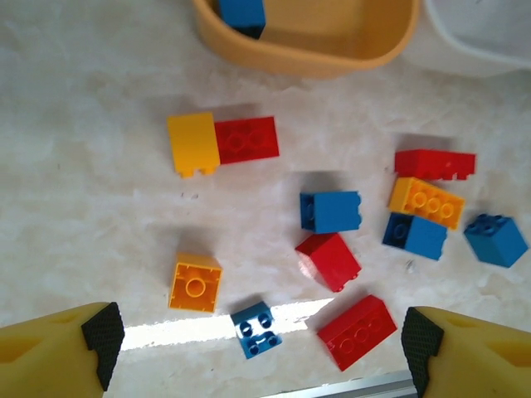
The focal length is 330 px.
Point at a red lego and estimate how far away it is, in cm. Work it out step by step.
Position in the image: (363, 325)
Edges: (330, 351), (387, 309)
Span in pixels = sqrt((387 - 330)^2 + (351 - 309)^2) = 71 px
Actual span: about 6.2 cm
Distance from the camera = focal length * actual span / span in pixels = 330 * 6.2 / 71 = 28.8 cm
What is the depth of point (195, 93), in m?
0.256
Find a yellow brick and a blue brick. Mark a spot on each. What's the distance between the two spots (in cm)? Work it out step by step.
Yellow brick: at (416, 196), depth: about 29.1 cm
Blue brick: at (494, 238), depth: about 29.9 cm
Offset in the image plane: about 8.7 cm
Depth offset = 29.9 - 29.1 = 0.8 cm
Distance = sqrt(offset in the image plane^2 + depth offset^2) = sqrt(8.7^2 + 0.8^2) = 8.7 cm
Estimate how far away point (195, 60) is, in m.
0.255
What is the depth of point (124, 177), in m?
0.245
